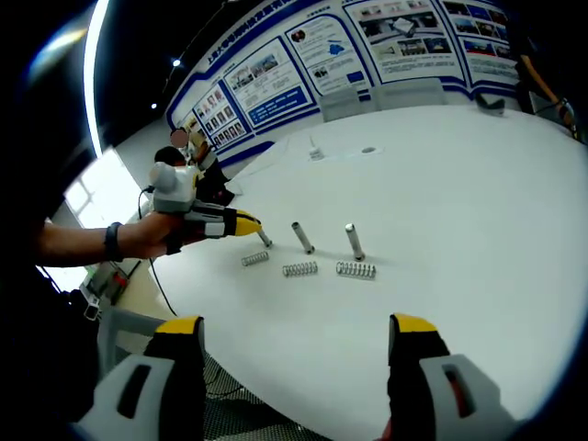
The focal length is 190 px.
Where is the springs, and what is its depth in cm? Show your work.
Location: (299, 268)
Edges: (283, 272), (317, 267)
Size in pixels = √((317 − 283)² + (272 − 267)²) = 34 px
Real size ≈ 5.2 cm
Depth = focal length × real size ÷ size in pixels = 190 × 5.2 ÷ 34 = 29.1 cm
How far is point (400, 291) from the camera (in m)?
0.189
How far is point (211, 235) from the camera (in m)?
0.277
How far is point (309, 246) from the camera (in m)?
0.296
